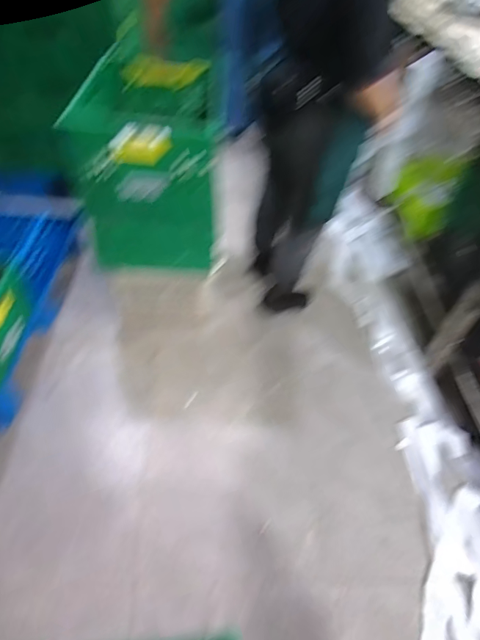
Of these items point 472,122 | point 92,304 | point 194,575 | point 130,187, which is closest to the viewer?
point 194,575

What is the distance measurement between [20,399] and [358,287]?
1.45m

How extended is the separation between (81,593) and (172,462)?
0.40 metres

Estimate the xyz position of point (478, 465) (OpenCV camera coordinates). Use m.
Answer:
(0.759, 0.467, 1.321)

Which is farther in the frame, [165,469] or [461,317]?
[461,317]

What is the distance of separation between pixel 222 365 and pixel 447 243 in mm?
952

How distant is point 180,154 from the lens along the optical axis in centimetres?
111.9

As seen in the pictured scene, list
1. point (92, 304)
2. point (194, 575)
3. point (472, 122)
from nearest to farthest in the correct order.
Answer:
point (194, 575)
point (472, 122)
point (92, 304)

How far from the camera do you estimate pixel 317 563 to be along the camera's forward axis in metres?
1.10

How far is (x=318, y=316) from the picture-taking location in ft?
5.56

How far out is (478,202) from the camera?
1.44m

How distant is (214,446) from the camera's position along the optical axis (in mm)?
1278

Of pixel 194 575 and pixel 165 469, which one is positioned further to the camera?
pixel 165 469

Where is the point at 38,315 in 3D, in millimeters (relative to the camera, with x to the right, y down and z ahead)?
(-764, -13, 1544)

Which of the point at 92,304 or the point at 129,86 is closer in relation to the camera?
the point at 129,86

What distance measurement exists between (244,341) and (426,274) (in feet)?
2.53

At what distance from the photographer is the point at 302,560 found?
3.591 ft

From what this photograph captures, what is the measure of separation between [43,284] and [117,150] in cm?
70.5

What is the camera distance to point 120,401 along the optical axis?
140.6 centimetres

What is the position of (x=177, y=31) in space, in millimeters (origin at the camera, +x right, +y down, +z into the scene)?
(-331, -1519, 2242)

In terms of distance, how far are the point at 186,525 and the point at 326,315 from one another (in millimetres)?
953

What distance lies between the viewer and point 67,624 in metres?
0.93

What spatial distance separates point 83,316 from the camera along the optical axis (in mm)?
1621
